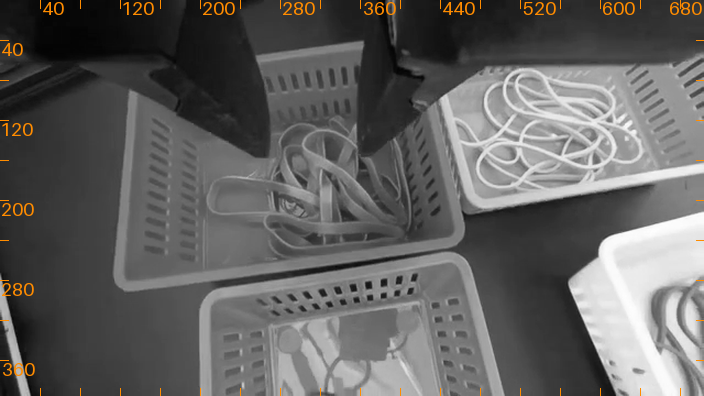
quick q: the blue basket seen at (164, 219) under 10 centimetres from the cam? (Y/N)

N.

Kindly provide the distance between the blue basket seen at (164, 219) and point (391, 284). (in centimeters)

12.1 centimetres.

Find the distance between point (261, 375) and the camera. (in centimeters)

18.0 centimetres.

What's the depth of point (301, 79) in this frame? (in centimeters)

20.1 centimetres.

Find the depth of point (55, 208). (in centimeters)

22.7 centimetres.

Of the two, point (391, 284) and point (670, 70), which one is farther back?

Point (670, 70).

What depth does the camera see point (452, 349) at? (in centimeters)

16.5 centimetres.

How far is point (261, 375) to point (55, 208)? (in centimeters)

17.3 centimetres.

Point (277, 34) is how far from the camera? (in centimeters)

26.2 centimetres.

